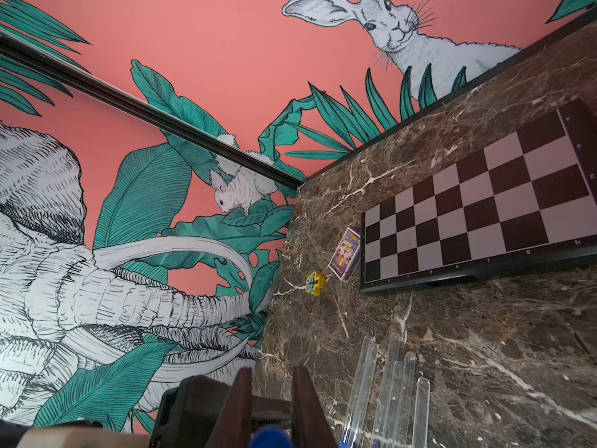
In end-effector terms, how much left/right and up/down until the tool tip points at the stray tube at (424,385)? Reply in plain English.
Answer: About 7.5 inches to the right and 8.3 inches down.
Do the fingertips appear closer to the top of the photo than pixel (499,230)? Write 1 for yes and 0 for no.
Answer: 0.
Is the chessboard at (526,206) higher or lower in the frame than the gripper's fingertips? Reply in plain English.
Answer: In the frame, the chessboard at (526,206) appears higher than the gripper's fingertips.
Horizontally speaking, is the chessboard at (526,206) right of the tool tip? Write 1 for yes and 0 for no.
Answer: 1
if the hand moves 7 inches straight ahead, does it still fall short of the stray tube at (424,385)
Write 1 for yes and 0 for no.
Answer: 0
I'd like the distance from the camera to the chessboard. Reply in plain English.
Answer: Its depth is about 9.9 inches.
